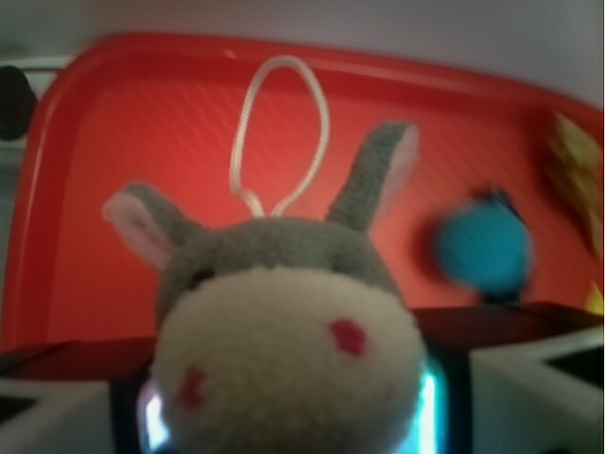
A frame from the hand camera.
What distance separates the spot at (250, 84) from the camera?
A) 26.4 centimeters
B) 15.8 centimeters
B
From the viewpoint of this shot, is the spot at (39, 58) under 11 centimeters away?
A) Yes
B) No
B
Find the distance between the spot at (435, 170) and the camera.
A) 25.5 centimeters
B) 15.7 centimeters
B
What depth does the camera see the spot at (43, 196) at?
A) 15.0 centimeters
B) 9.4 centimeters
A
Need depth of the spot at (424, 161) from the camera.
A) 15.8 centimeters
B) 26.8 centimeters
A
